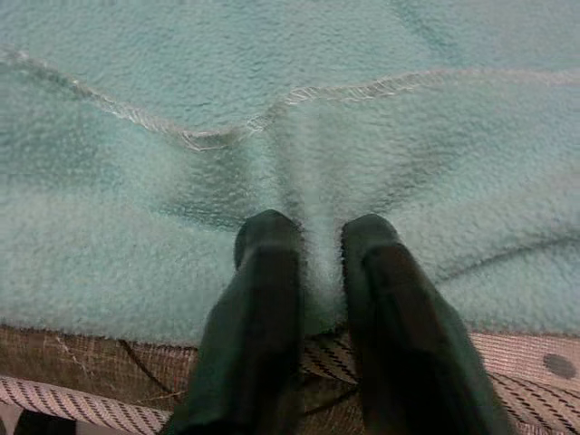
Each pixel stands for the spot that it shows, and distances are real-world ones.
Pixel (275,185) lies at a distance from pixel (154,250) of about 3 cm.
Looking through the camera, pixel (155,242) is about 9 cm away.
From the lens, pixel (87,105) is about 10 cm away.
From the lens, pixel (170,351) is about 9 cm away.
The range from the camera to pixel (375,100) is 10 cm.
From pixel (170,351) to pixel (155,242) it is 3 cm.
